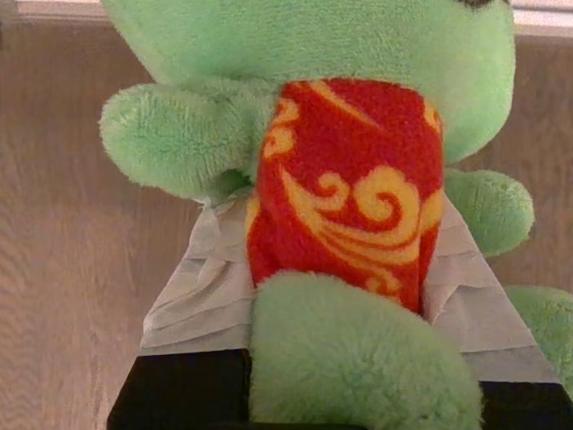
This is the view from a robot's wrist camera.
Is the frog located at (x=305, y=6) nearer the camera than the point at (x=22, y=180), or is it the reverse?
The frog located at (x=305, y=6).
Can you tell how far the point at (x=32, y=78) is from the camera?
620 mm.
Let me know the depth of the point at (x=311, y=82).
83 mm.
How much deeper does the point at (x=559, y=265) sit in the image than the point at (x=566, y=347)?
723 mm.
